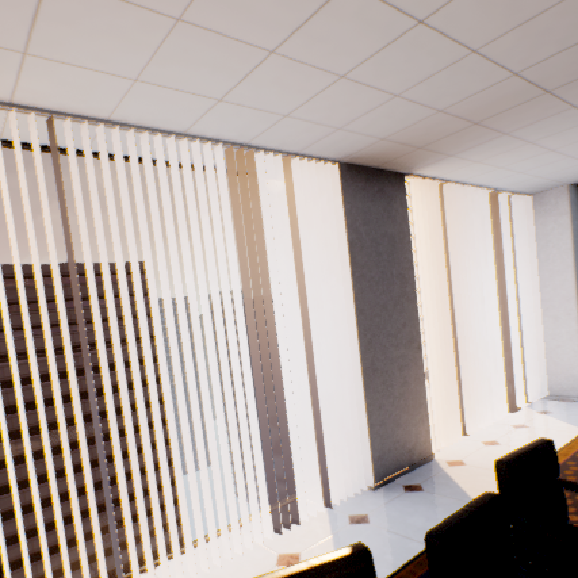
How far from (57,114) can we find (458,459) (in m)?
4.52

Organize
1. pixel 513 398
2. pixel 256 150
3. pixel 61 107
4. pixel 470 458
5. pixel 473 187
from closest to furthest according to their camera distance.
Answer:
1. pixel 61 107
2. pixel 256 150
3. pixel 470 458
4. pixel 473 187
5. pixel 513 398

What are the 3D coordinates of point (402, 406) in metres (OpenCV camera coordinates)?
(1.14, 1.20, 4.24)

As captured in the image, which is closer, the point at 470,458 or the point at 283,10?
the point at 283,10

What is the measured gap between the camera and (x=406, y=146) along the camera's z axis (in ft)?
12.8

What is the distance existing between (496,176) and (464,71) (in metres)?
2.87

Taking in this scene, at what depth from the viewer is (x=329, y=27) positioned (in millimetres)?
2183

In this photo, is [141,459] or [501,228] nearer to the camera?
[501,228]

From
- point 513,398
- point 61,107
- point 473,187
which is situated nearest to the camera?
point 61,107

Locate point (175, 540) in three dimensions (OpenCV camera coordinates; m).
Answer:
(-16.54, 36.81, 58.13)

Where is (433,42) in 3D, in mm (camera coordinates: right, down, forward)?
(735, -1227, 2429)

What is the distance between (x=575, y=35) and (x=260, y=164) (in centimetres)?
219

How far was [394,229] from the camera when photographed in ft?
14.6

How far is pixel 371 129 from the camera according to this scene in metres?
3.42

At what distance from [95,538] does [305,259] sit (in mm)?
62939

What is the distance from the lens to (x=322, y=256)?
4.22 m

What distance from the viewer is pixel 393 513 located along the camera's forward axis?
132 inches

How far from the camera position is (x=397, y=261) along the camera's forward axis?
14.5ft

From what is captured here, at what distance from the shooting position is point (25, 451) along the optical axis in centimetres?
4855

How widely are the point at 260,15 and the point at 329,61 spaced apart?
21.3 inches

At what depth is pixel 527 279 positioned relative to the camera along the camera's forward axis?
6.63 metres

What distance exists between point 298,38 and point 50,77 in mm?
1212

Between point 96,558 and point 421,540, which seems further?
point 96,558
